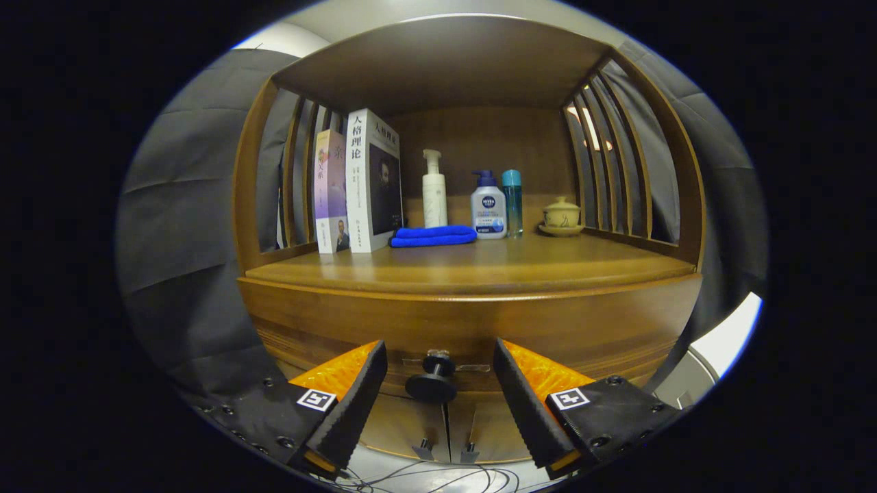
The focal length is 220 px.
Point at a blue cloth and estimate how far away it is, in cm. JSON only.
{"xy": [446, 235], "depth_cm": 34.3}
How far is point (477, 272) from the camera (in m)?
0.194
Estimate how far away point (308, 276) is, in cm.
19.3
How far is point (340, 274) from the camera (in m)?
0.200
